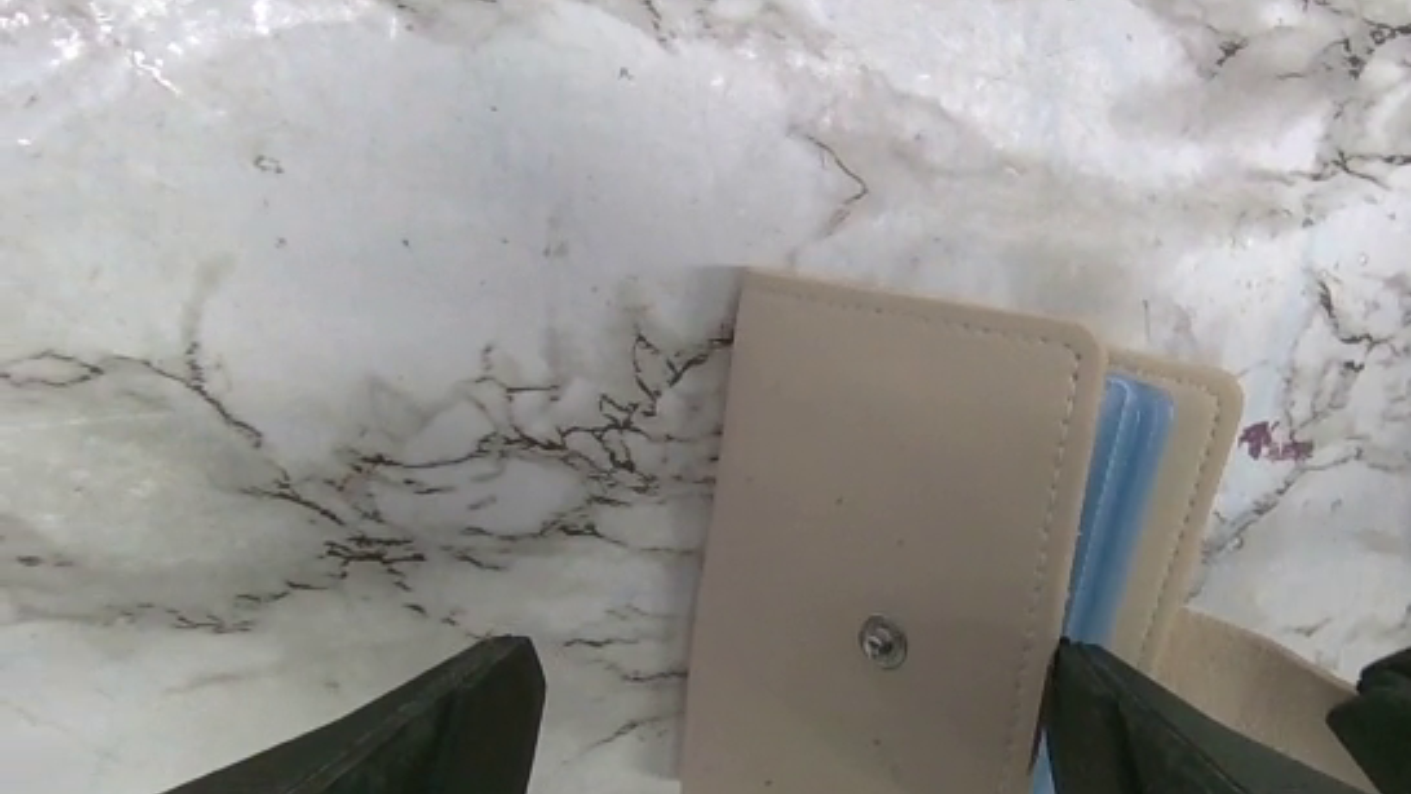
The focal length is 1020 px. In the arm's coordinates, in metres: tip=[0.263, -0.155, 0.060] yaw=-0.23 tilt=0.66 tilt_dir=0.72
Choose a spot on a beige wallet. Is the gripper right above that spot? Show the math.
Beige wallet: at (905, 459)
Where the gripper would land: (714, 581)
Gap right in the picture: about 0.022 m
Gap up in the picture: about 0.027 m
Picture right, in the arm's axes = (cos(yaw), sin(yaw)) = (cos(-0.23), sin(-0.23)) = (0.974, -0.228)
Picture up, in the arm's axes = (-sin(yaw), cos(yaw)) = (0.228, 0.974)
Move = gap right * picture right + gap up * picture up = 0.022 * (0.974, -0.228) + 0.027 * (0.228, 0.974) = (0.028, 0.021) m
Goal = tip + move = (0.263, -0.155) + (0.028, 0.021) = (0.291, -0.134) m
Distance to move = sqrt(0.028^2 + 0.021^2) = 0.035 m
Lined up (within 0.02 m)? 0.035 >= 0.02, so no
